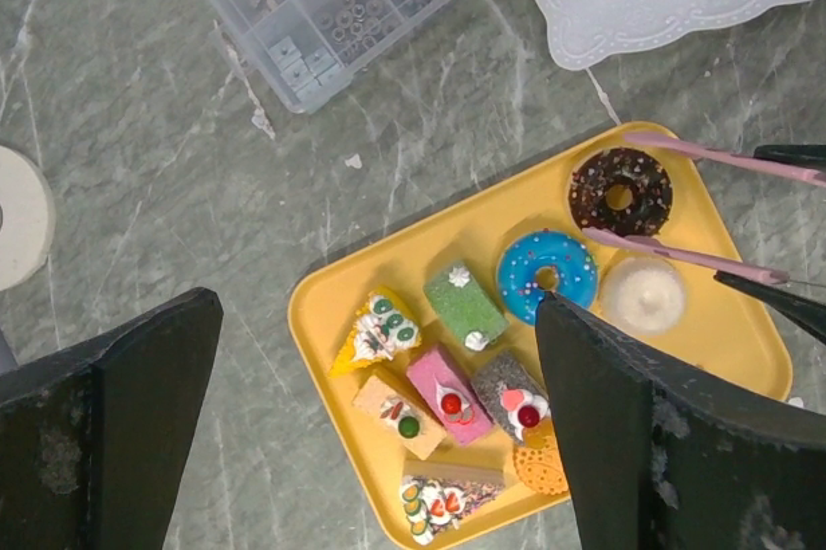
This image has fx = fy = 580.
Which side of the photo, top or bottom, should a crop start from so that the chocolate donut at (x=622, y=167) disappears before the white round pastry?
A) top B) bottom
A
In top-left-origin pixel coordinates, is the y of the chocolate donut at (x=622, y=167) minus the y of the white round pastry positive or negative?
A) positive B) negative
B
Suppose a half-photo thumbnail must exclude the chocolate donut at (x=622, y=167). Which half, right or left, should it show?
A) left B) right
A
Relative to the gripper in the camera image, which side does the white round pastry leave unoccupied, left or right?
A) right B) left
B
